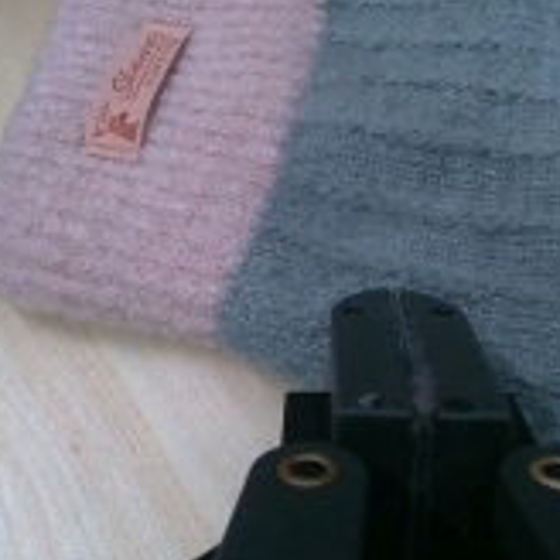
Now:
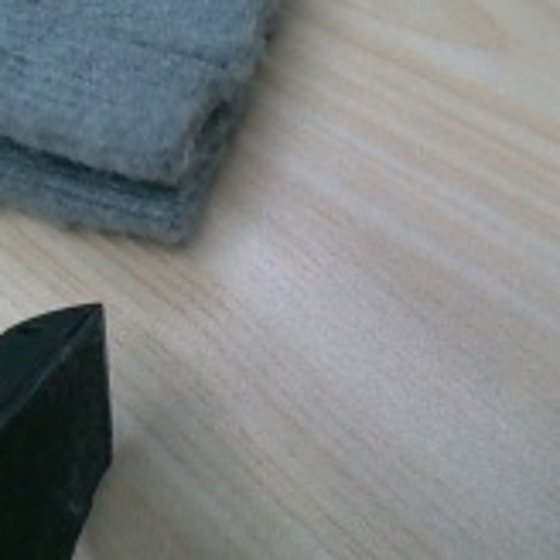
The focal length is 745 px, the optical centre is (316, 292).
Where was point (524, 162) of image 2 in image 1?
out of view
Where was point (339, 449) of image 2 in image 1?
out of view
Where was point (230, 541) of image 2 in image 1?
out of view
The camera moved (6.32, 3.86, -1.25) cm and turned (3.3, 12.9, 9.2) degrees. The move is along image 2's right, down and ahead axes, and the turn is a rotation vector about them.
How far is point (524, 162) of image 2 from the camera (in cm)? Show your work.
In image 1: out of view, so can't triangulate
Estimated depth ≈ 12.9 cm
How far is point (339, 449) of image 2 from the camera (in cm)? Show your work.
In image 1: out of view, so can't triangulate
Estimated depth ≈ 10.5 cm
